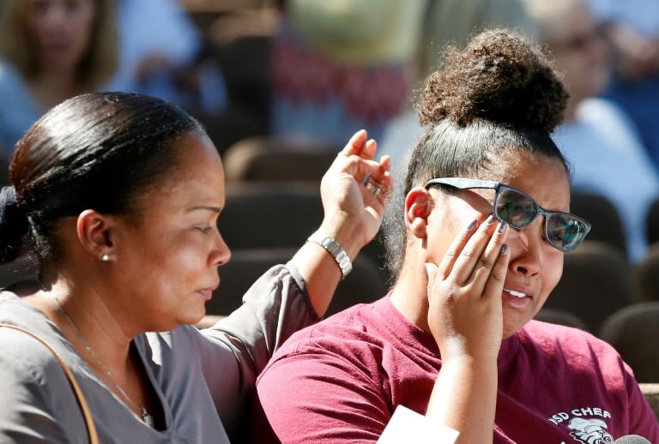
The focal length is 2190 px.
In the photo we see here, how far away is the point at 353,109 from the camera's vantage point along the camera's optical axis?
1020 centimetres

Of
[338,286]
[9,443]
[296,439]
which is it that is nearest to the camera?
[9,443]

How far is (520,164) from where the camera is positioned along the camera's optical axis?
146 inches

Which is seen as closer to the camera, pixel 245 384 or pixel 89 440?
pixel 89 440

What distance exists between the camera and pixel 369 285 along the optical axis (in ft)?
19.4

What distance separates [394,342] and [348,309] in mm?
278

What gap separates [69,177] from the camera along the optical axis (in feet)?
9.82

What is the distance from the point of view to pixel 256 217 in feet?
23.4

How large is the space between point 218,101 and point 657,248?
4.73m

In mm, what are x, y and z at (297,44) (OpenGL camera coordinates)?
(-151, 835, -10250)

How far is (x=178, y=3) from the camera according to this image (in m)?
11.6

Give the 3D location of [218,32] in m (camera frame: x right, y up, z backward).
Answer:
(-0.70, 1.19, -13.69)

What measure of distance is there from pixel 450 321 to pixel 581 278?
3.36 m

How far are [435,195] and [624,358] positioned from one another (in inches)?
68.3

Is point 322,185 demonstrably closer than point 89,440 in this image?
No

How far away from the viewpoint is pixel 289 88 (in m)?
10.4

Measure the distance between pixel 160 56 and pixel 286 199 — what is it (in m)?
3.67

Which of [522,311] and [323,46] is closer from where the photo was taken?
[522,311]

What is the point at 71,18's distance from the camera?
8766mm

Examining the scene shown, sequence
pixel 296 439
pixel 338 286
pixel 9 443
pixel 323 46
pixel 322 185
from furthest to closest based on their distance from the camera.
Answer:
pixel 323 46 > pixel 338 286 > pixel 322 185 > pixel 296 439 > pixel 9 443

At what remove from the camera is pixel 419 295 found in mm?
3855

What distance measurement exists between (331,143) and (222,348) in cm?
641

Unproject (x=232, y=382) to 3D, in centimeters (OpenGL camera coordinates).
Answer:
(-17, -28, -387)
